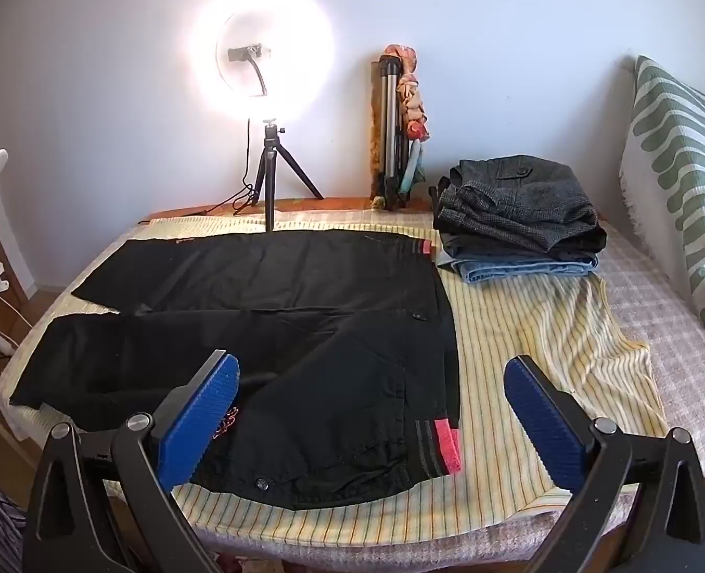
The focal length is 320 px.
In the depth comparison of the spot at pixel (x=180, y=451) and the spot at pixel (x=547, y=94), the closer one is the spot at pixel (x=180, y=451).
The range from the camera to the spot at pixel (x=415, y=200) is 68 centimetres.
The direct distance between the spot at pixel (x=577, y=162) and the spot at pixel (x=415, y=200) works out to 42 centimetres.
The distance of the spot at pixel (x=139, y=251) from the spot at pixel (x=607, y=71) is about 110 centimetres.
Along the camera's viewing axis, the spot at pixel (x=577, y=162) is 59 centimetres out.
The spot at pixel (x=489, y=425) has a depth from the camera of 28 centimetres.
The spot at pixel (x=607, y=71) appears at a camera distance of 43 centimetres.
